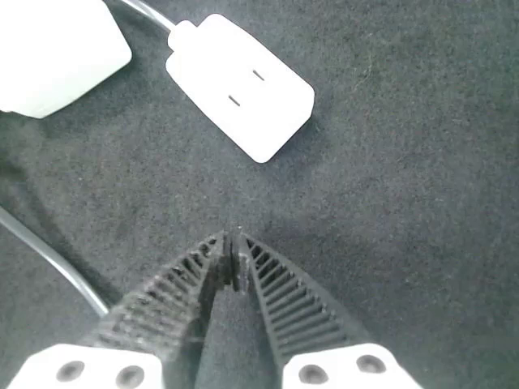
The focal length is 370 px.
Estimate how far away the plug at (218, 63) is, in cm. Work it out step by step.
Physical size ≈ 5.5 cm
Opposite edges: (177, 24), (293, 133)
Size in the image = √((293 - 177)² + (133 - 24)²) = 159 px
Distance from the camera = focal length · physical size / size in the image = 370 · 5.5 / 159 = 12.8 cm
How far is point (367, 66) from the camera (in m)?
0.138
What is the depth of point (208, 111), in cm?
12.3
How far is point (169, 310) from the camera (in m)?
0.091
